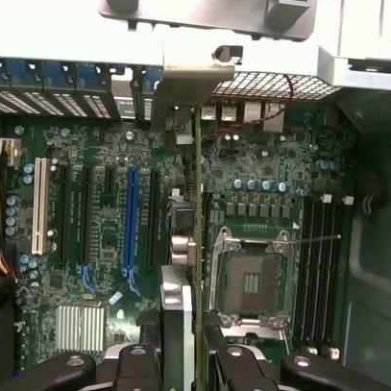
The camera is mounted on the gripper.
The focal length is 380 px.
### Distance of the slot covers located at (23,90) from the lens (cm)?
23.5 centimeters.

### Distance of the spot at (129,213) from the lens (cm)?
33.9 centimeters.

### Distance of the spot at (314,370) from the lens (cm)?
9.8 centimeters.

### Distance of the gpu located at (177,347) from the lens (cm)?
12.7 centimeters.

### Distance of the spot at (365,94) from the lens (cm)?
27.4 centimeters.

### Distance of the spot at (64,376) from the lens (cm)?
8.8 centimeters.

